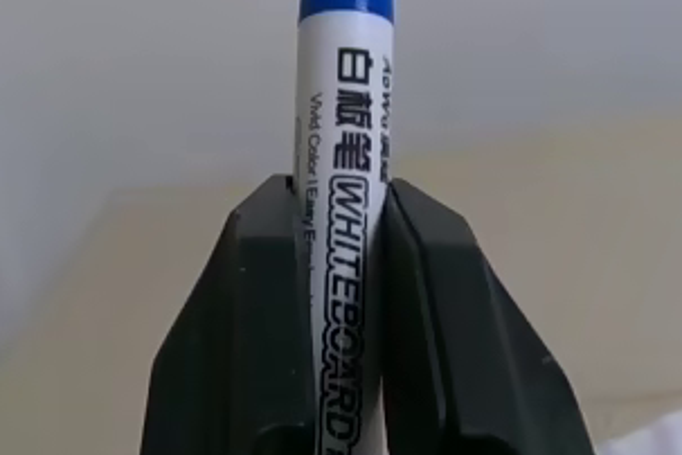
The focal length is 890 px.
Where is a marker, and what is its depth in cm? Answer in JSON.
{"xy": [343, 34], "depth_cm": 12.1}
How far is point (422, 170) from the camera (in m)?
0.879
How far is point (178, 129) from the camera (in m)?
0.983
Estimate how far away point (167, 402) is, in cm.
8.6
